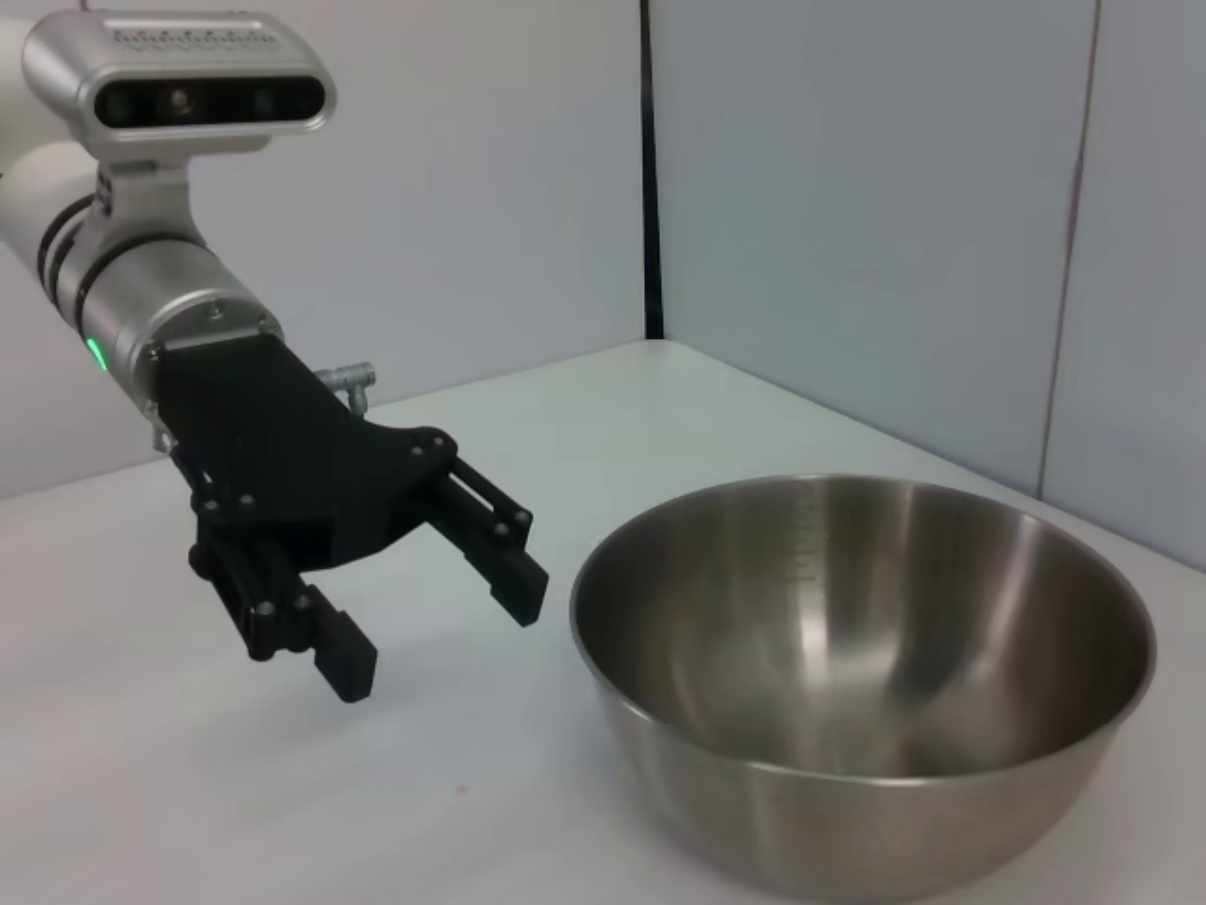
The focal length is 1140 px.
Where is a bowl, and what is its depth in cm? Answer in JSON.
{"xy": [869, 679], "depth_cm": 52.1}
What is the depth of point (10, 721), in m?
0.545
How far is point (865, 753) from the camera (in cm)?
49.2
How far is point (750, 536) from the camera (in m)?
0.538
